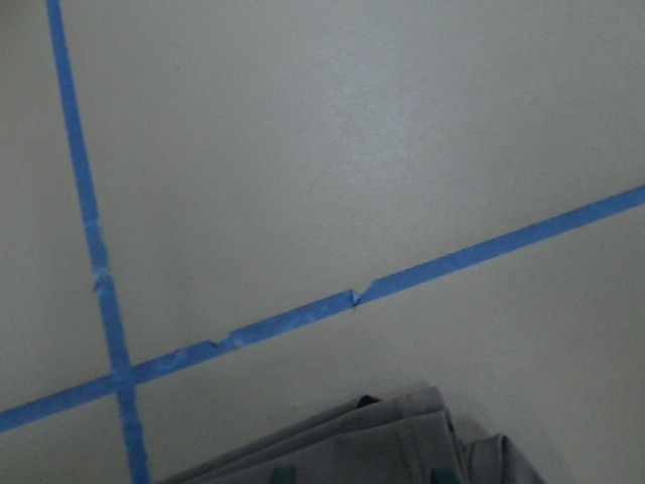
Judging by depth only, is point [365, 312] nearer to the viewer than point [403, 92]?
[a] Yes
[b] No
[a]
